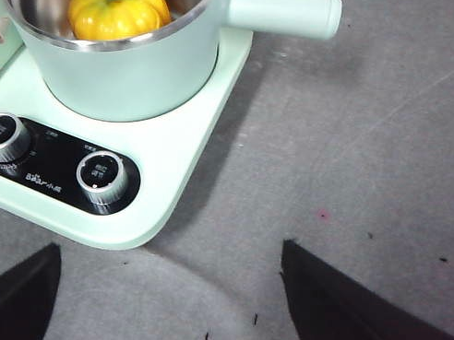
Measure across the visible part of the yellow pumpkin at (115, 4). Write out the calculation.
Physical size ≈ 7.7 cm
Opposite edges: (68, 8), (165, 0)
Size in the image = √((165 − 68)² + (8 − 0)²) = 97 px
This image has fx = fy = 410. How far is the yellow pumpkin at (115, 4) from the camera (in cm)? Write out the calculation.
Depth = focal length × physical size / size in the image = 410 × 7.7 / 97 = 32.5 cm
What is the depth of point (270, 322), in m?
0.299
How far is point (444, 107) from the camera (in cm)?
37.9
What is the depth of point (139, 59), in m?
0.270
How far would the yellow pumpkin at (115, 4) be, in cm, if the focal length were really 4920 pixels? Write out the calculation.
Depth = focal length × physical size / size in the image = 4920 × 7.7 / 97 = 390.6 cm
